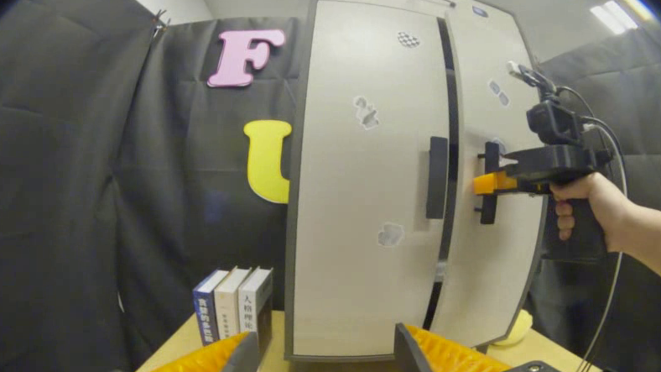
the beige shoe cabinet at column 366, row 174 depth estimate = 17.1 inches.
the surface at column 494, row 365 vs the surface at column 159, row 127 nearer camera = The surface at column 494, row 365.
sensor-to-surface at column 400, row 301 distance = 17.5 inches.
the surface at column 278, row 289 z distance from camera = 34.7 inches.
